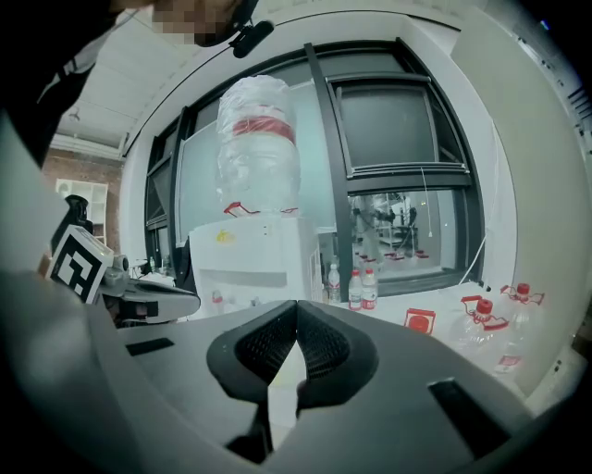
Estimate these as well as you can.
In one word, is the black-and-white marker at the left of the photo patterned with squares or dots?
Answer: Squares
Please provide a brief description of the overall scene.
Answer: The photo shows an indoor area viewed through a wide-angle lens, with a dark-tipped gripper in the foreground. A white water dispenser topped with a large, plastic-wrapped bottle stands before a dark-framed window. Several bottles with red caps rest on the white surface to its right.
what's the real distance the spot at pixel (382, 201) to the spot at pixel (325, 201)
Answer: 44.4 cm
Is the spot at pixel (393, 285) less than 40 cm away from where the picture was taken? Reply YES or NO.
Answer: NO
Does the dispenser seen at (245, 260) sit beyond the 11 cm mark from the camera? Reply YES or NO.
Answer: YES
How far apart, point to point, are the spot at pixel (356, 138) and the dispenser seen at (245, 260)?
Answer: 105.4 cm
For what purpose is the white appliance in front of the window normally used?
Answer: Dispensing drinking water
